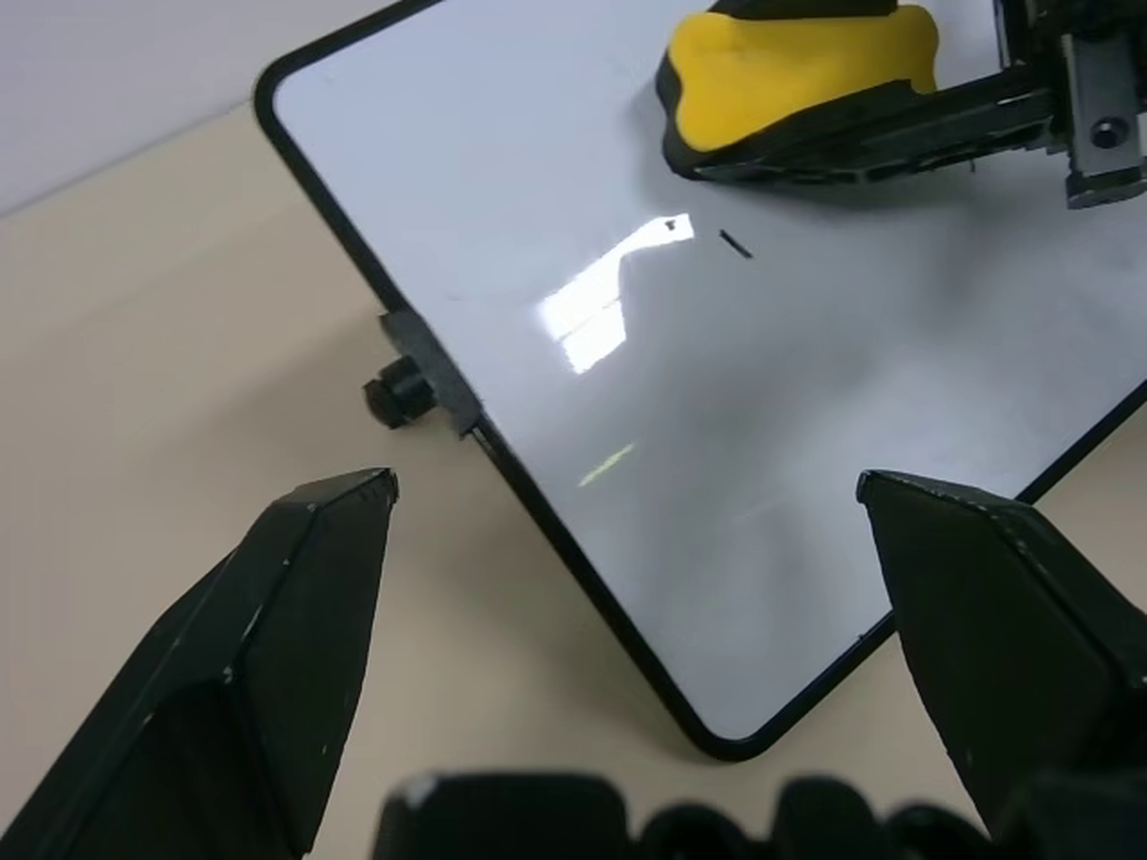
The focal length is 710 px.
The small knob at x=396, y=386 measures 13 mm across.
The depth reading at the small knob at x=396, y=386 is 146 mm.
